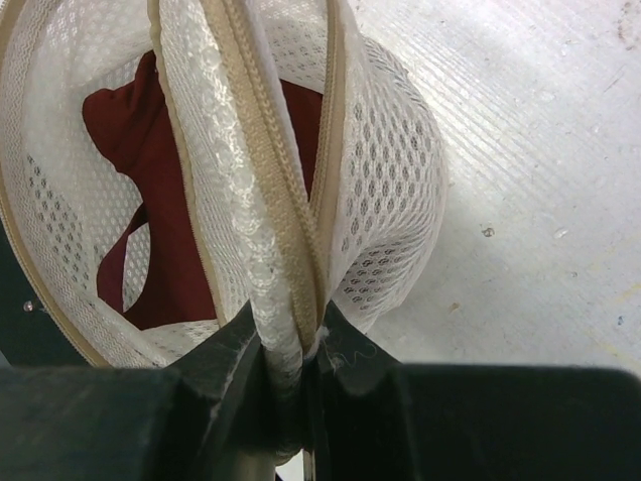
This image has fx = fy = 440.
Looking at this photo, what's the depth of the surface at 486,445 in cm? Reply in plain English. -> In this image, the depth of the surface at 486,445 is roughly 3.1 centimeters.
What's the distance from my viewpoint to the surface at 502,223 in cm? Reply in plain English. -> The photo places the surface at 502,223 at a depth of 22.4 centimeters.
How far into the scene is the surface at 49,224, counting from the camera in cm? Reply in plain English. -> By my estimate, the surface at 49,224 is 16.1 centimeters from the camera.
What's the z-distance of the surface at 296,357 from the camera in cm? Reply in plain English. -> The range from the camera to the surface at 296,357 is 9.2 centimeters.
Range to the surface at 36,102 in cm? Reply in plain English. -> From the lens, the surface at 36,102 is about 15.1 centimeters away.
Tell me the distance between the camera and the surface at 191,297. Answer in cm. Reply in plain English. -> The distance from the camera to the surface at 191,297 comes out to 20.3 centimeters.
